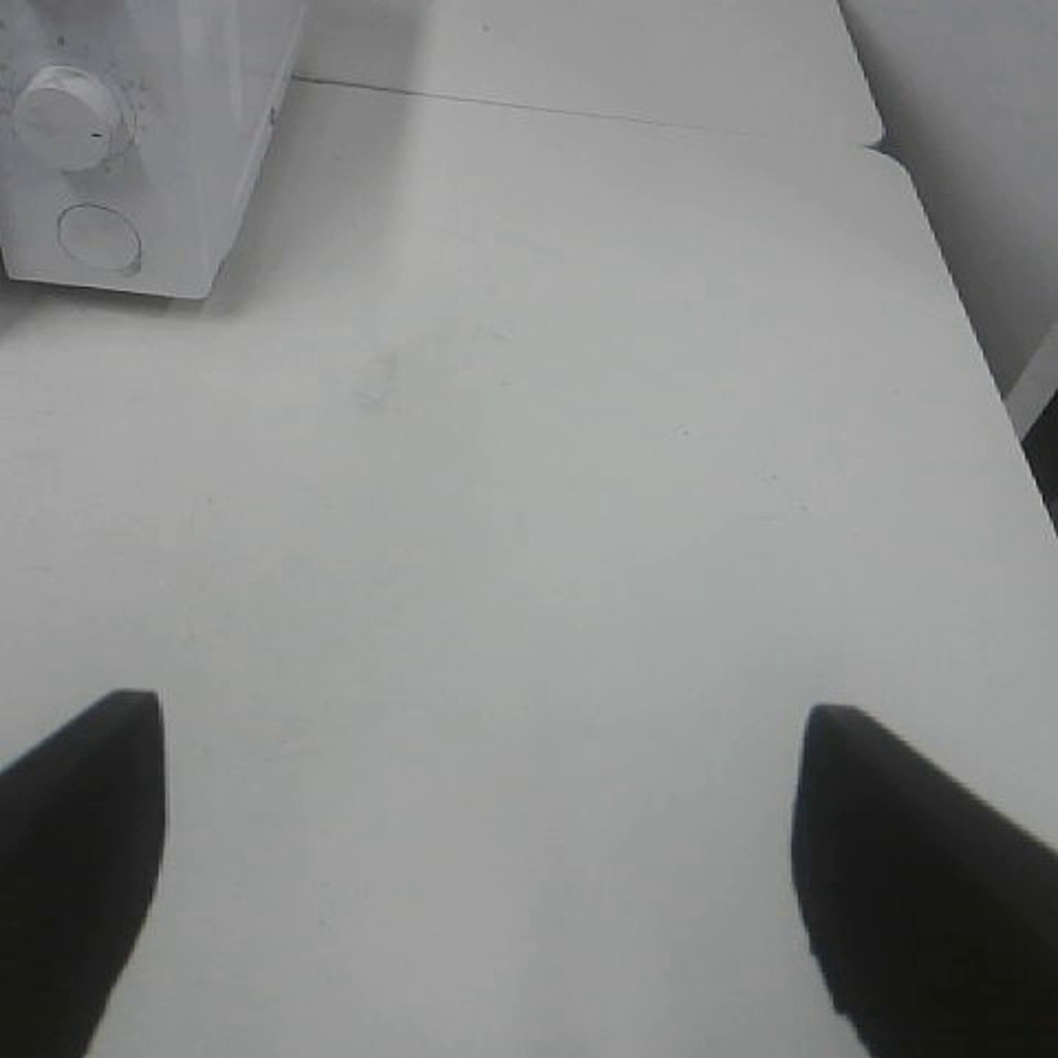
- I need the 3D location of the round button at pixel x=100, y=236 in the camera's coordinate frame (x forward, y left, z up). What is it in inches?
= (19.1, 6.8, 4.3)
